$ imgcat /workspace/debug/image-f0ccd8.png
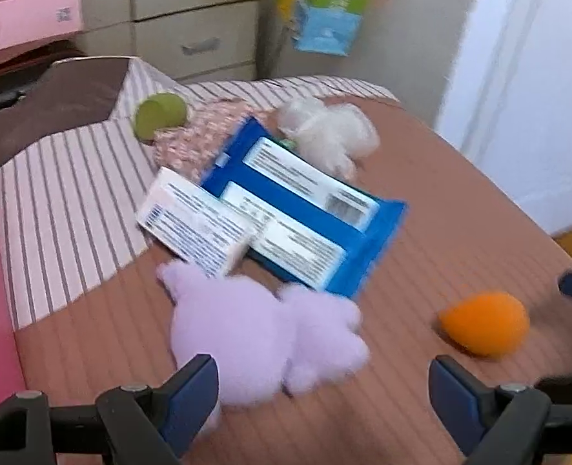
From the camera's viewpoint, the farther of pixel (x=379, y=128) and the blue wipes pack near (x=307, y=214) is pixel (x=379, y=128).
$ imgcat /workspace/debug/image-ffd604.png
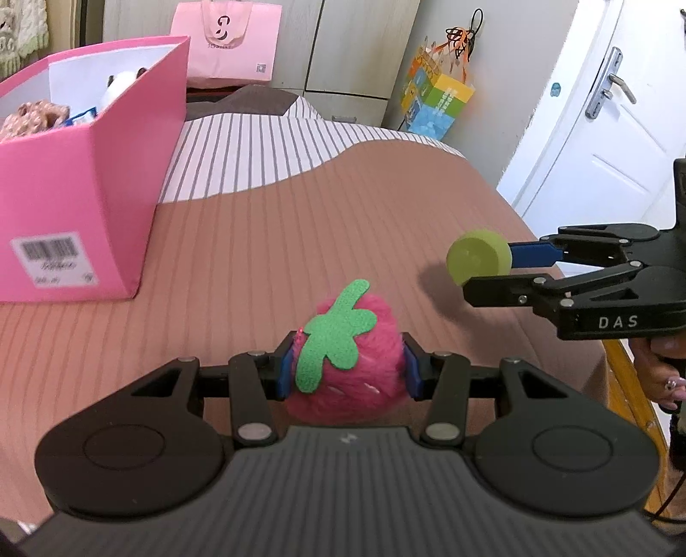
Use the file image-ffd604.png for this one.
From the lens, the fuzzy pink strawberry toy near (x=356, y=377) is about 118 millimetres away.
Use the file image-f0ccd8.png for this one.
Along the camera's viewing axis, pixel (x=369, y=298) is 296 millimetres out.
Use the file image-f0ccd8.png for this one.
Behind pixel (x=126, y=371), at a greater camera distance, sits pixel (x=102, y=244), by 64 millimetres.
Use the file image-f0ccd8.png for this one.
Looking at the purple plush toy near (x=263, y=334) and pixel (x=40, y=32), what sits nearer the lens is the purple plush toy near (x=263, y=334).
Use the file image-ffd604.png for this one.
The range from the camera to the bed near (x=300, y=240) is 227 millimetres.
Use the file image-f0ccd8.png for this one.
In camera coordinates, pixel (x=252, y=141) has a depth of 315 millimetres.
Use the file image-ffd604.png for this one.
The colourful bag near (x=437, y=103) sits 710 millimetres from the camera.
